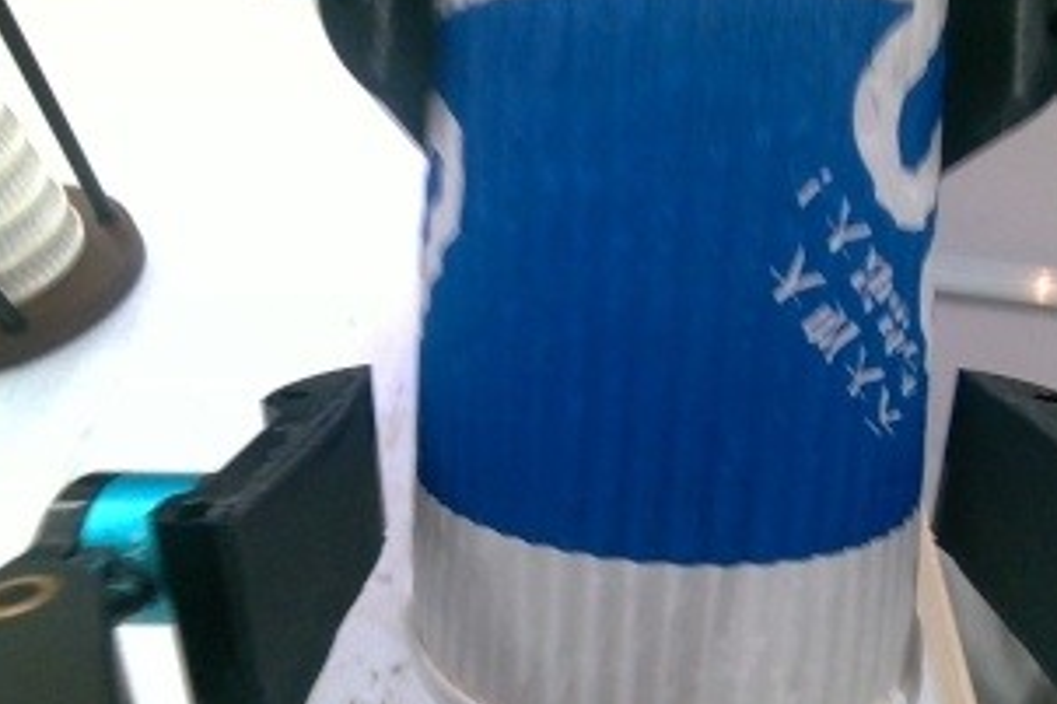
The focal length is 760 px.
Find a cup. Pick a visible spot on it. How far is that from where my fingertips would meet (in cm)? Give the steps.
Where the fingertips would meet: pixel (656, 455), depth ≈ 11.4 cm
Cup: pixel (673, 390), depth ≈ 8.6 cm
Forward = object depth - fingertip depth = 8.6 - 11.4 = -2.8 cm
Right of the fingertips ≈ 0.0 cm
Down from the fingertips ≈ -0.9 cm
Straight-line distance = sqrt(forward^2 + right^2 + down^2) = sqrt((-2.8)^2 + 0.0^2 + (-0.9)^2) = 2.9 cm
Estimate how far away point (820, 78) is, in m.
0.080
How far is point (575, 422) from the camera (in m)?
0.088
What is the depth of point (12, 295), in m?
0.273
